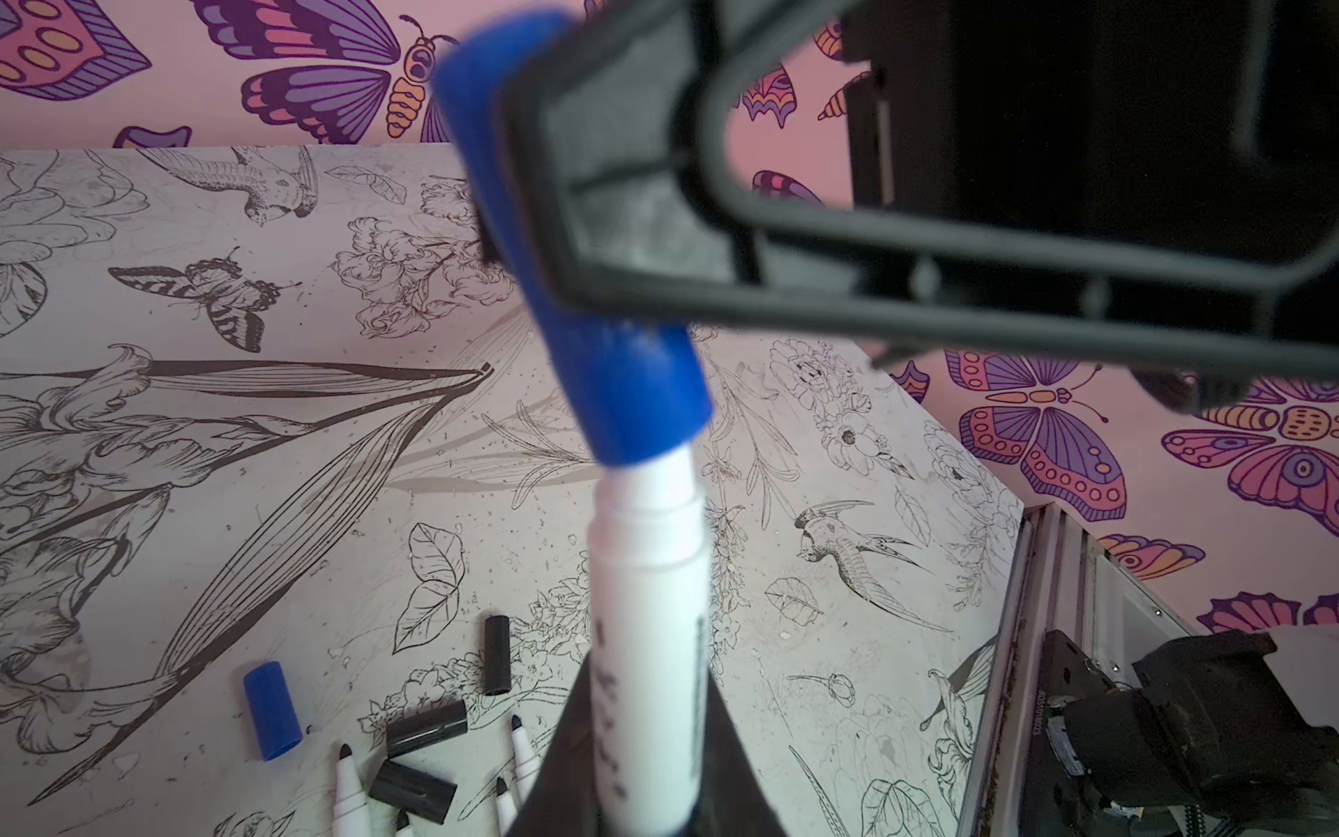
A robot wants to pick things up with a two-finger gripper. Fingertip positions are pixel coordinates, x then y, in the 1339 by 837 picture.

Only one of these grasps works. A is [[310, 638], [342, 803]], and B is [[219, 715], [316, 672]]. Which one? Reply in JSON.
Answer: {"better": "B", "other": "misses"}

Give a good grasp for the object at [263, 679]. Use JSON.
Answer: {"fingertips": [[222, 739], [321, 684]]}

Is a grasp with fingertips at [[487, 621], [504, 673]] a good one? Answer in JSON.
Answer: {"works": false, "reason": "finger_hits_object"}

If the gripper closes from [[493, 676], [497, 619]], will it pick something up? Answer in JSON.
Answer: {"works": false, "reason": "finger_hits_object"}

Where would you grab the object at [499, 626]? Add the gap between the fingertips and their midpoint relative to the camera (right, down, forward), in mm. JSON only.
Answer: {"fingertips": [[461, 658], [528, 654]], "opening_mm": 35, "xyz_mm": [-79, 124, 253]}

